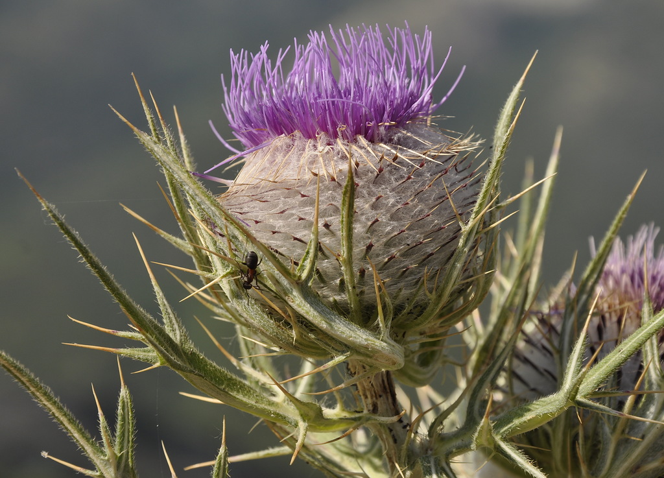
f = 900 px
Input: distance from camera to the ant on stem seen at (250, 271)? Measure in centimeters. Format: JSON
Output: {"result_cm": 14.4}
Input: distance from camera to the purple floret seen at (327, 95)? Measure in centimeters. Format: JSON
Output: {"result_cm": 15.8}
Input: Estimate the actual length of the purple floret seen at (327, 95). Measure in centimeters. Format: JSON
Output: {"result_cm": 4.3}
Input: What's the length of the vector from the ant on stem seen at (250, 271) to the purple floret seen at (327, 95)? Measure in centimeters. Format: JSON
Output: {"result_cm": 3.6}
